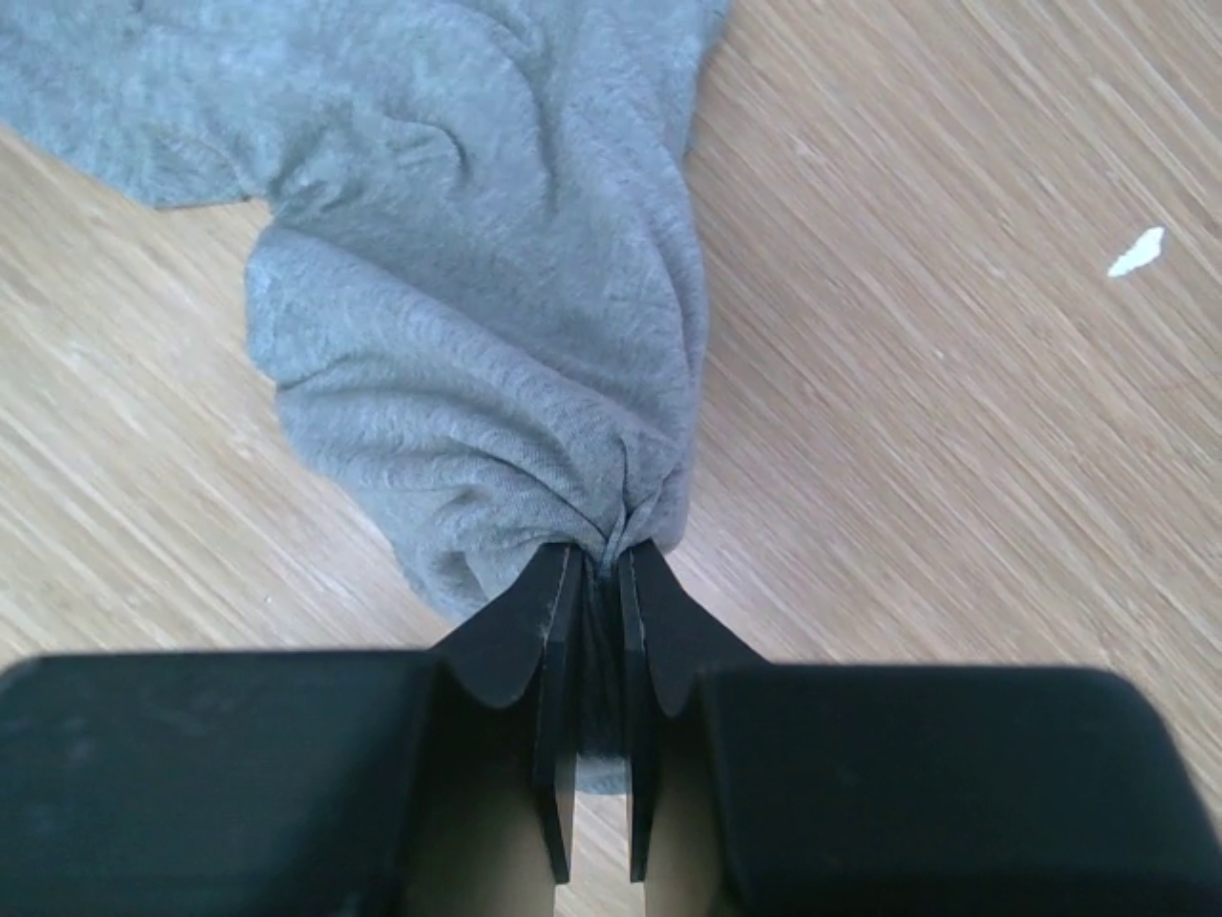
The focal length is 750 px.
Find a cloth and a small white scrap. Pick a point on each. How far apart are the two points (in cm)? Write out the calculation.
Cloth: pixel (545, 287), depth: about 27.2 cm
Small white scrap: pixel (1148, 247), depth: about 31.3 cm
Gap across the image: about 25.2 cm
Depth gap = 31.3 - 27.2 = 4.1 cm
Distance = sqrt(gap across the image^2 + depth gap^2) = sqrt(25.2^2 + 4.1^2) = 25.5 cm
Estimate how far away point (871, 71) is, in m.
0.302
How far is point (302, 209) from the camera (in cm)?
28.9
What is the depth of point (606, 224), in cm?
27.2
